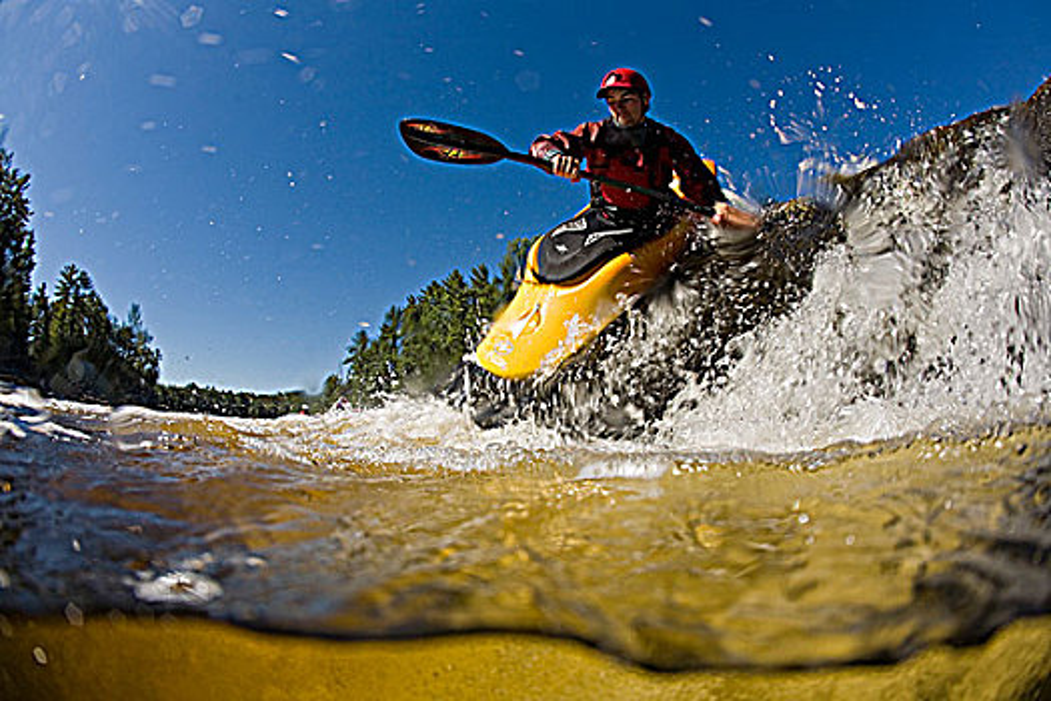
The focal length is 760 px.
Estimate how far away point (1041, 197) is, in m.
2.504
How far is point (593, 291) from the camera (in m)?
3.202
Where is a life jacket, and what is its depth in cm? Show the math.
Pixel: (629, 163)
Endpoints: (601, 205), (655, 123)
Size in pixels = √((655 − 601)² + (205 − 123)²) = 98 px
Physical size ≈ 44.6 cm
Depth = focal length × physical size ÷ size in pixels = 760 × 44.6 ÷ 98 = 345.9 cm
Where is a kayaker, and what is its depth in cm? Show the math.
Pixel: (635, 157)
Endpoints: (543, 135), (757, 225)
Size in pixels = √((757 − 543)² + (225 − 135)²) = 232 px
Physical size ≈ 105.2 cm
Depth = focal length × physical size ÷ size in pixels = 760 × 105.2 ÷ 232 = 344.6 cm
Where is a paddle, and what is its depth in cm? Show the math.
Pixel: (495, 151)
Endpoints: (399, 127), (707, 211)
Size in pixels = √((707 − 399)² + (211 − 127)²) = 319 px
Physical size ≈ 164.1 cm
Depth = focal length × physical size ÷ size in pixels = 760 × 164.1 ÷ 319 = 391.0 cm
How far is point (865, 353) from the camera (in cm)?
276.8
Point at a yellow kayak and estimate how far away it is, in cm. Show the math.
Pixel: (573, 307)
Endpoints: (481, 365), (695, 227)
Size in pixels = √((695 − 481)² + (365 − 227)²) = 255 px
Physical size ≈ 108.3 cm
Depth = focal length × physical size ÷ size in pixels = 760 × 108.3 ÷ 255 = 322.8 cm
